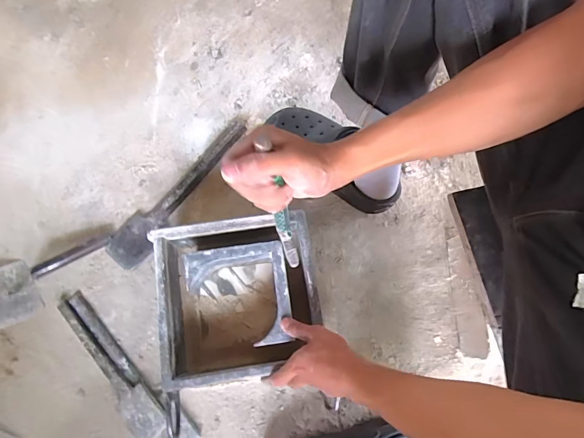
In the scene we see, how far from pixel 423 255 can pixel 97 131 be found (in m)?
0.66

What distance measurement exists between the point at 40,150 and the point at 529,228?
816 mm

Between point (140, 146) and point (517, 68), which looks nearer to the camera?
point (517, 68)

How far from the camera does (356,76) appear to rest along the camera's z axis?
532 mm

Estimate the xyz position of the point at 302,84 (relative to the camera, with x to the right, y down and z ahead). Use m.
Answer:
(0.021, -0.279, 0.779)

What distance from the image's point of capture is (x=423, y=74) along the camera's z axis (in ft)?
1.60

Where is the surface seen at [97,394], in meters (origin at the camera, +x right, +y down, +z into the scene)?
(-0.332, 0.299, 0.641)

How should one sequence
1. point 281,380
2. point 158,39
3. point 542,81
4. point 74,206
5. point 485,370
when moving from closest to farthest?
point 542,81 → point 281,380 → point 485,370 → point 74,206 → point 158,39

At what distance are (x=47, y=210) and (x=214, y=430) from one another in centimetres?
50.4

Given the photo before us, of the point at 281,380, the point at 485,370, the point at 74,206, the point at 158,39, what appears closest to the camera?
the point at 281,380

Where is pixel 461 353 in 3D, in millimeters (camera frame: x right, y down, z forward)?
(281, 223, 622)

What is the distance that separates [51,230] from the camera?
2.314 feet

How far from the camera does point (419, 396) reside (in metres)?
0.33

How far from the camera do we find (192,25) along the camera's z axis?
811 millimetres

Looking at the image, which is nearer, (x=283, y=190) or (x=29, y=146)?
(x=283, y=190)

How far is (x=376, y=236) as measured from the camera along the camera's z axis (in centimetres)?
69.0

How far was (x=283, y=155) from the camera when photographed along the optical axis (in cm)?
32.1

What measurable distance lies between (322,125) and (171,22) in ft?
1.41

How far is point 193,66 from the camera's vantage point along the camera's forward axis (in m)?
0.78

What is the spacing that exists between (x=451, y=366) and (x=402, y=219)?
0.26m

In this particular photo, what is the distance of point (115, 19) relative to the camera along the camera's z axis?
0.81 m

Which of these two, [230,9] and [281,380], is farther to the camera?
[230,9]

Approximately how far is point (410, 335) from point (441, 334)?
5.1cm
